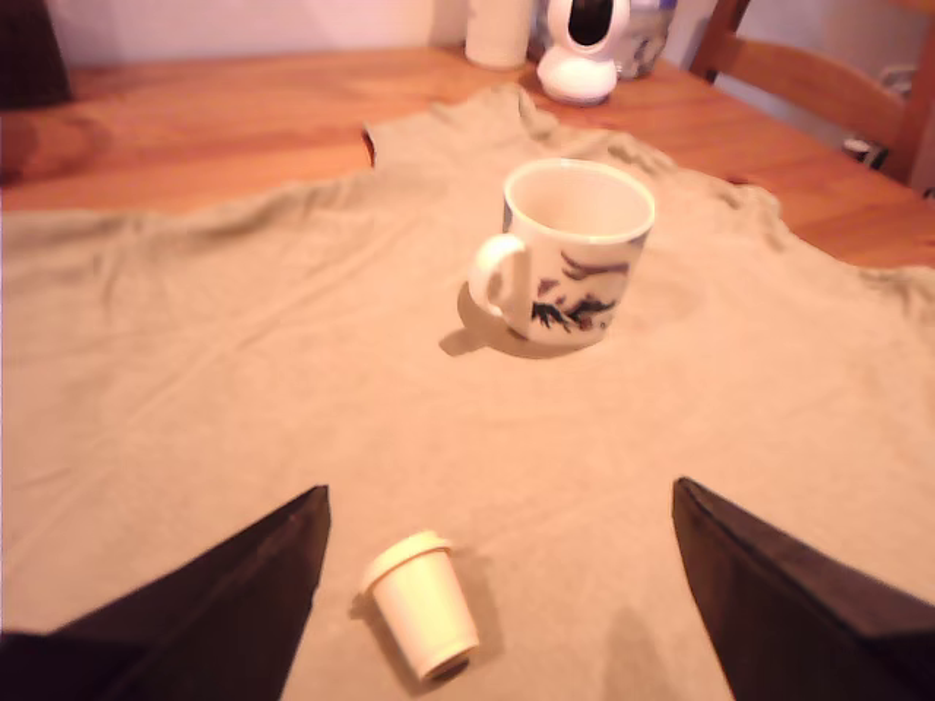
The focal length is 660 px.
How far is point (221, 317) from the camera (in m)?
0.369
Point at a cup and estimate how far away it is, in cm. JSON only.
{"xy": [552, 276], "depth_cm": 34.4}
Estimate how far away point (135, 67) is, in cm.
63.0
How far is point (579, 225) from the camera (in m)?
0.402
